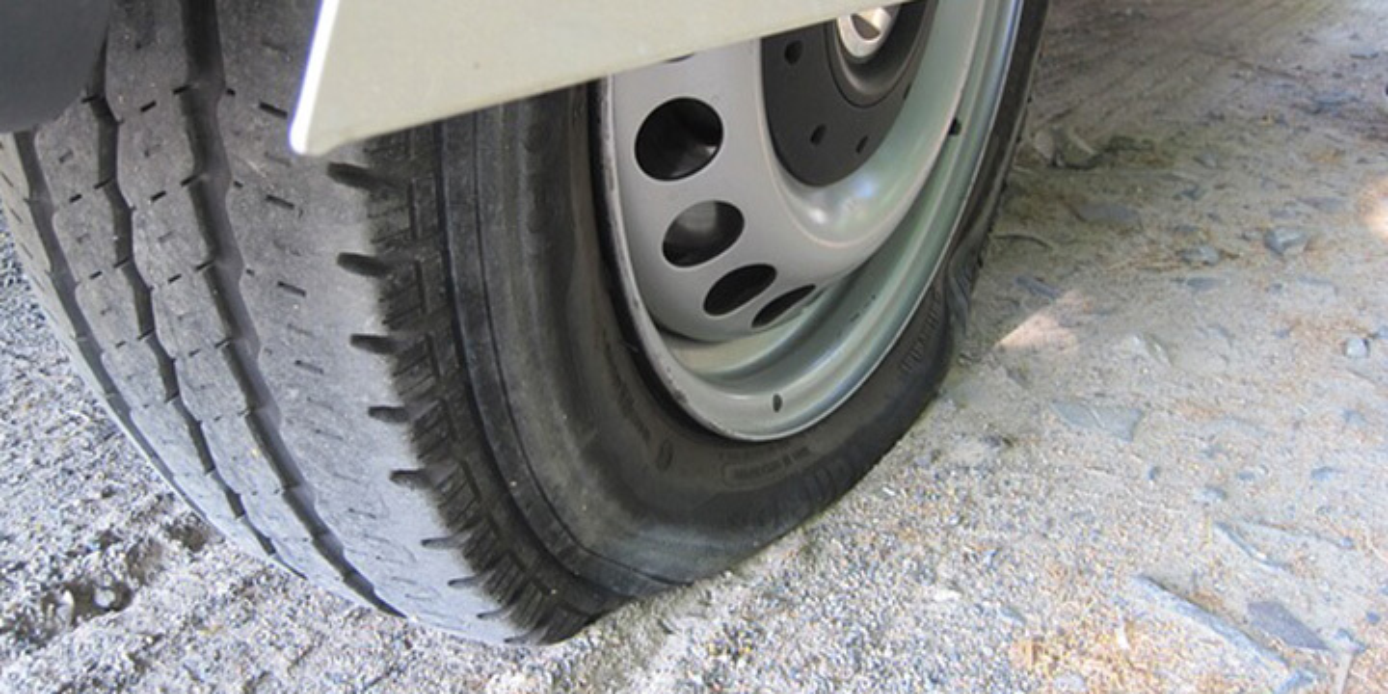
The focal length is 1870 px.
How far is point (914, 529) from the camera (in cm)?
108.1
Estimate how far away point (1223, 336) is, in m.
1.276
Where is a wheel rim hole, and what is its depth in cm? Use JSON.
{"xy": [679, 139], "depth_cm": 92.6}
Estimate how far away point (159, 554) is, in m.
1.059
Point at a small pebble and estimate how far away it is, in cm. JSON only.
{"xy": [1101, 419], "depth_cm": 118.3}
